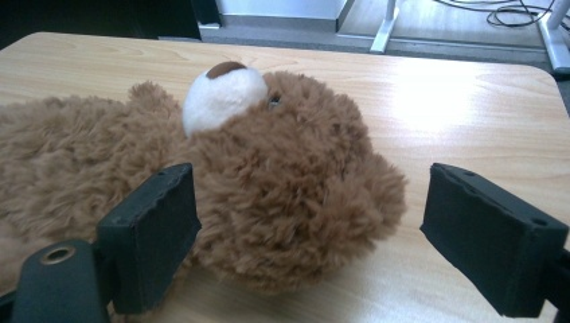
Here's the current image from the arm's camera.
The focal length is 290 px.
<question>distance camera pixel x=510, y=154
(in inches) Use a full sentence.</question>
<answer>The range from the camera to pixel x=510, y=154 is 9.5 inches.</answer>
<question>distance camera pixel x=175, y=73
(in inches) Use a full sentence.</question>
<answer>The range from the camera to pixel x=175, y=73 is 15.3 inches.</answer>
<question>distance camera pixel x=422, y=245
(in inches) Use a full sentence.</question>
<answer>The range from the camera to pixel x=422, y=245 is 7.9 inches.</answer>
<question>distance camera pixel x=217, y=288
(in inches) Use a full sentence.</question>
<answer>The range from the camera to pixel x=217, y=288 is 7.8 inches.</answer>
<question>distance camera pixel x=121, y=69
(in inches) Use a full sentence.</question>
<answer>The range from the camera to pixel x=121, y=69 is 16.4 inches.</answer>
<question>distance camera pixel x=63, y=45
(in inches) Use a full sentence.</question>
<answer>The range from the camera to pixel x=63, y=45 is 19.7 inches.</answer>
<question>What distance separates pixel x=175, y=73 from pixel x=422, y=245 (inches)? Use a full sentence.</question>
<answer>The distance of pixel x=175, y=73 from pixel x=422, y=245 is about 13.9 inches.</answer>
